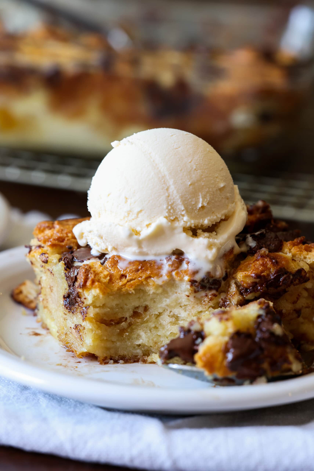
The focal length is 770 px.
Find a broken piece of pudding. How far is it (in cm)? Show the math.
Position in the image: (237, 345)
Edge pixels: (164, 346), (292, 345)
Apparent size = sqrt((292 - 164)^2 + (346 - 345)^2) = 128 px
Real size ≈ 3.8 cm
Distance = focal length * real size / apparent size = 770 * 3.8 / 128 = 22.9 cm
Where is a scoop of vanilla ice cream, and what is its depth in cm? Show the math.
Position in the image: (163, 200)
Edge pixels: (89, 193), (245, 207)
Apparent size = sqrt((245 - 89)^2 + (207 - 193)^2) = 157 px
Real size ≈ 5.5 cm
Distance = focal length * real size / apparent size = 770 * 5.5 / 157 = 27.0 cm
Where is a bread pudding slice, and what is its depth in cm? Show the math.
Position in the image: (113, 297)
Edge pixels: (35, 275), (200, 316)
Apparent size = sqrt((200 - 35)^2 + (316 - 275)^2) = 170 px
Real size ≈ 5.9 cm
Distance = focal length * real size / apparent size = 770 * 5.9 / 170 = 26.7 cm
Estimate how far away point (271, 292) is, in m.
0.258
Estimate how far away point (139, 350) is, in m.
0.271
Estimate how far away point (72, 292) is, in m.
0.268
